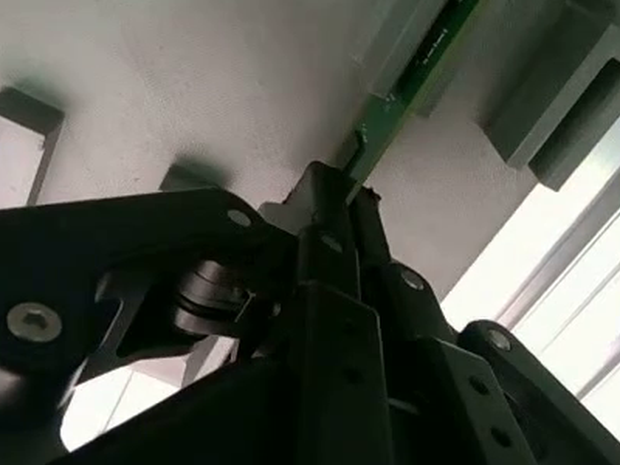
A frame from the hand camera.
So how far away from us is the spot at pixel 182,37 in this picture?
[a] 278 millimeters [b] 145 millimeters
b
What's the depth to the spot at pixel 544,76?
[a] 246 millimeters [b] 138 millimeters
b
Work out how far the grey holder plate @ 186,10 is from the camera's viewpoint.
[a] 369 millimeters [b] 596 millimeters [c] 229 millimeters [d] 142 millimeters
d
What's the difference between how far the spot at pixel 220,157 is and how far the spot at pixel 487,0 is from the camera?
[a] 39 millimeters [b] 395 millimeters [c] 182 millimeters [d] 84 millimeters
a
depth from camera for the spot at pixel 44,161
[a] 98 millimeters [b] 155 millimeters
b
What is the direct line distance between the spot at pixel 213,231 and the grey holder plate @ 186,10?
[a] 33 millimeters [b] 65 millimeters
b
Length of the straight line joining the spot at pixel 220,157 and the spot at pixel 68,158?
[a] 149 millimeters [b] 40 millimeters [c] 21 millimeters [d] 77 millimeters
b
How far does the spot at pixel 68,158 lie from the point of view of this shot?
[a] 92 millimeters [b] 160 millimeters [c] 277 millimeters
b
